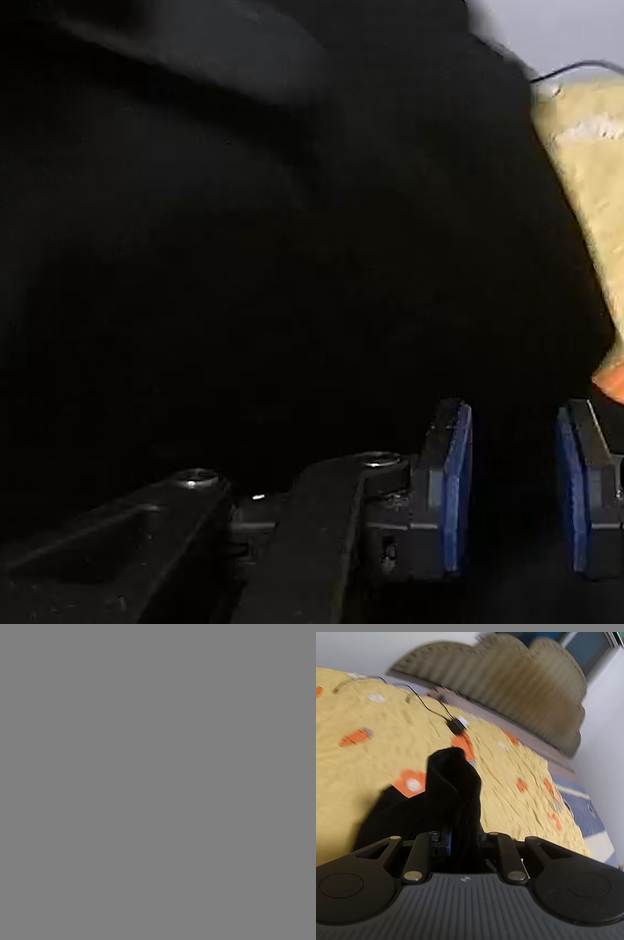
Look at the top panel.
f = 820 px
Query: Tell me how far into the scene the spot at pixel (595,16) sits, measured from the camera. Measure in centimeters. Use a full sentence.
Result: From where the picture was taken, the spot at pixel (595,16) is about 111.8 cm away.
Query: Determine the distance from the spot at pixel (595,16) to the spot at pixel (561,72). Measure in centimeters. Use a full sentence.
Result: Measured in 3D, the distance from the spot at pixel (595,16) to the spot at pixel (561,72) is 10.8 cm.
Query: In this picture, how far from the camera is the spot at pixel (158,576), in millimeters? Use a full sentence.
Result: The z-distance from the camera to the spot at pixel (158,576) is 74 mm.
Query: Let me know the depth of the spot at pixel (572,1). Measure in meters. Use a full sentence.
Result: The distance between the lens and the spot at pixel (572,1) is 1.130 m.
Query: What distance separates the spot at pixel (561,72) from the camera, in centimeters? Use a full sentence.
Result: Along the camera's viewing axis, the spot at pixel (561,72) is 119.3 cm out.
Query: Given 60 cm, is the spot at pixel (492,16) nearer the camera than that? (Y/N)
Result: N
